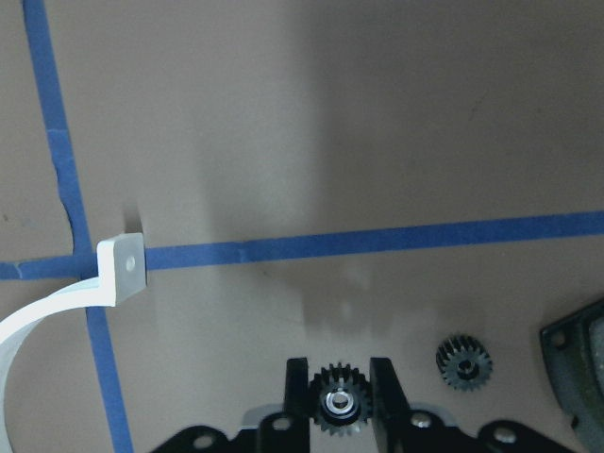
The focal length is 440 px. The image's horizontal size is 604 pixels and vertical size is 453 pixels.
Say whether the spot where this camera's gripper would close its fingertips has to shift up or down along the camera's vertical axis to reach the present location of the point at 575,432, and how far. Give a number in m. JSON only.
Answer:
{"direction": "down", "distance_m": 0.035}

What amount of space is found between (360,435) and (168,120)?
165 mm

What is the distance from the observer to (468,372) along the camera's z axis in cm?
18.7

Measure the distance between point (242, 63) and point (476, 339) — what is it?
15.3cm

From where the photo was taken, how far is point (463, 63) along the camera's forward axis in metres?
0.169

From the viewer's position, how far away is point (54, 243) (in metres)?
0.194

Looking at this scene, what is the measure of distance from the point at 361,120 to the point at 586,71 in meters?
0.087

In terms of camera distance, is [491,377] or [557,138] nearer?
[557,138]

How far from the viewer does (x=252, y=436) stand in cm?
11.6

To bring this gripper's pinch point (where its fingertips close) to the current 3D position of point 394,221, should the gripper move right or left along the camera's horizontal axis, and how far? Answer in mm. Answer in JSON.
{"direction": "right", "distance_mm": 25}

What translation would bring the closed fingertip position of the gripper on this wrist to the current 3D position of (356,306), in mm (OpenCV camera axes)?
(10, -23, 31)

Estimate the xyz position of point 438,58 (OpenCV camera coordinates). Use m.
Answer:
(0.052, -0.066, 0.169)

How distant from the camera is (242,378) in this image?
202 mm

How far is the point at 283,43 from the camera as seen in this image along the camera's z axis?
17.1cm

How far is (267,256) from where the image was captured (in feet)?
0.621

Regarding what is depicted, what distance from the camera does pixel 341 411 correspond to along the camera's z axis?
0.146 m

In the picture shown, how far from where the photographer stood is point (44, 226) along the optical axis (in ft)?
0.631

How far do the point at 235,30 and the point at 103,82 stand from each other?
0.191ft

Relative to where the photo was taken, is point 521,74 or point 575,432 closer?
point 521,74

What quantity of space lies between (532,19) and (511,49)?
0.013 meters

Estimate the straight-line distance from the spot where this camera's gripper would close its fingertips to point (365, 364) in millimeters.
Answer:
40

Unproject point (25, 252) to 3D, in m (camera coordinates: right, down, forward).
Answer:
(-0.125, 0.011, 0.195)

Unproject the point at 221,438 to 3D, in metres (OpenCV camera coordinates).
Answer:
(-0.020, 0.051, 0.106)

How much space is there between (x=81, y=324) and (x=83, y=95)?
0.102m
